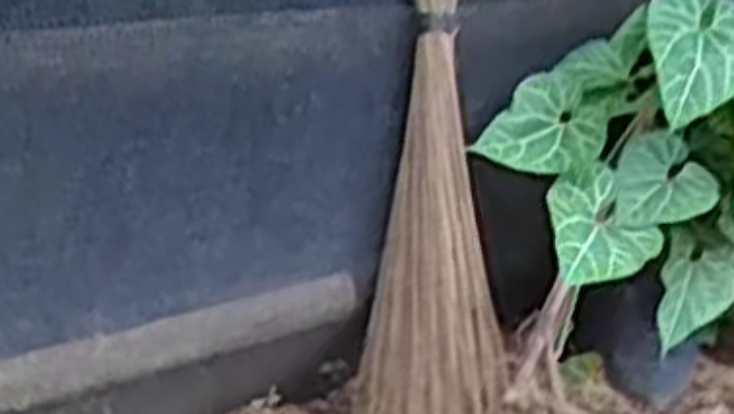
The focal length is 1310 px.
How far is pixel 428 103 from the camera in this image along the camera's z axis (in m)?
1.37

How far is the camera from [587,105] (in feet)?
5.27

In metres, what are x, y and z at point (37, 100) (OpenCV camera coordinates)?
(-0.268, -0.087, 1.087)

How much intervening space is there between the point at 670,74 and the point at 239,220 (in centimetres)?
59.1

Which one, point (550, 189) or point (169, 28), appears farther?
point (550, 189)

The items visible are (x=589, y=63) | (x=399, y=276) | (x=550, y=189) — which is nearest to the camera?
(x=399, y=276)

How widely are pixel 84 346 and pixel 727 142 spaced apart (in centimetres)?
91.7

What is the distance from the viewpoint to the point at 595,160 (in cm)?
156.4

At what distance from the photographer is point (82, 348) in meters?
1.18

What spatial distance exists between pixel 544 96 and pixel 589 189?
0.409 ft

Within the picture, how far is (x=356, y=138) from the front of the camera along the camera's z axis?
1394 millimetres

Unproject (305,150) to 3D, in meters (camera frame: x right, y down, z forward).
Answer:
(-0.061, -0.057, 1.328)

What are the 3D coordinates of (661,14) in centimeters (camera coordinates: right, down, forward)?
(34.4, -22.5, 152.1)

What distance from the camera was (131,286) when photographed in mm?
1210

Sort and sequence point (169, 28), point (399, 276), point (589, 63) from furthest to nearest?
1. point (589, 63)
2. point (399, 276)
3. point (169, 28)

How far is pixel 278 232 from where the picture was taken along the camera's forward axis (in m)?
1.34

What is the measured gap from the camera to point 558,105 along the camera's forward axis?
1566 mm

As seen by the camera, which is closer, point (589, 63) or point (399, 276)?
point (399, 276)

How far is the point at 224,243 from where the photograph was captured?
1282mm

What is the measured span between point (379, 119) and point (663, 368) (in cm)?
57.2

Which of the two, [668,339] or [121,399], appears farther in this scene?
[668,339]

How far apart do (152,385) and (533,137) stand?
21.32 inches

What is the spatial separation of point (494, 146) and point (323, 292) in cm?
28.1
